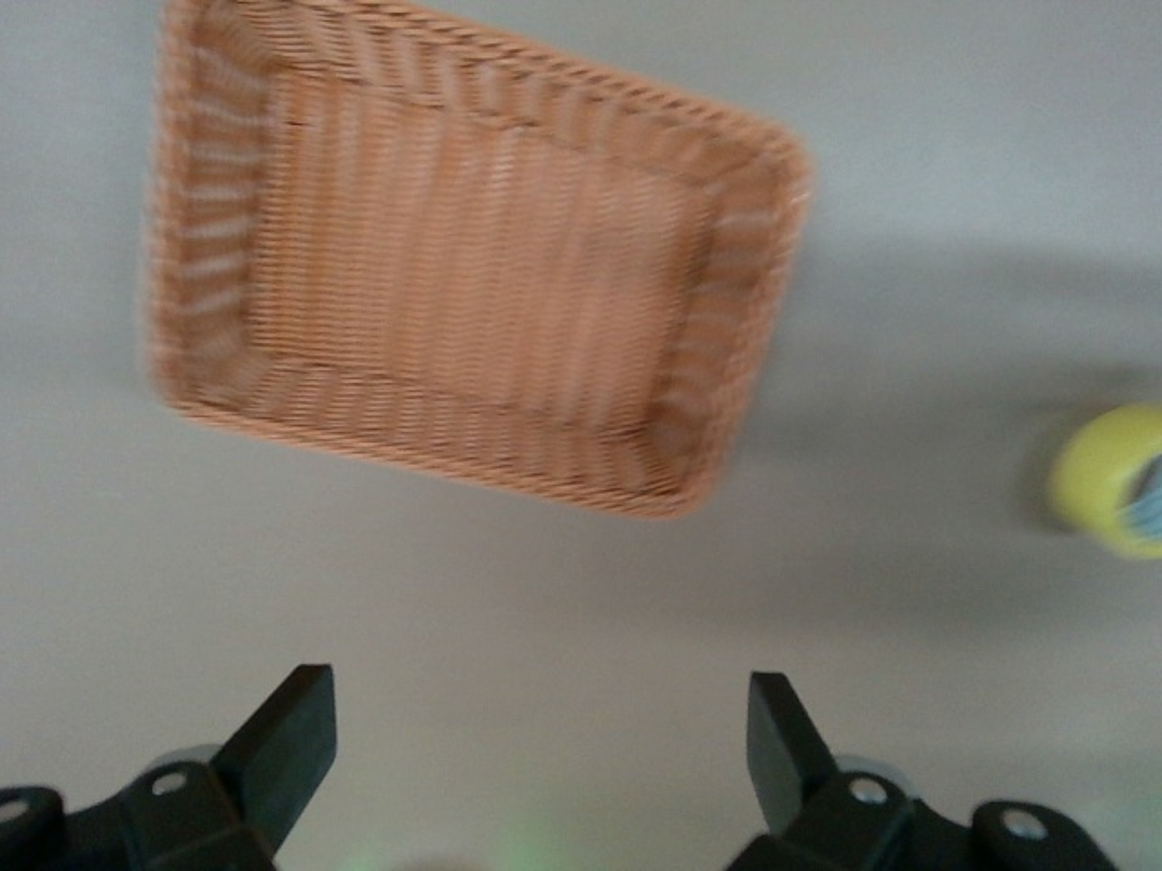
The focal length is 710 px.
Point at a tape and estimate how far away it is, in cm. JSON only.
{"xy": [1112, 479], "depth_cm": 51.6}
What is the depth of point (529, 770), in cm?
60.2
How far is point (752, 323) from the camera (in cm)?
42.4
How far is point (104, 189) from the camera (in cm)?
41.5
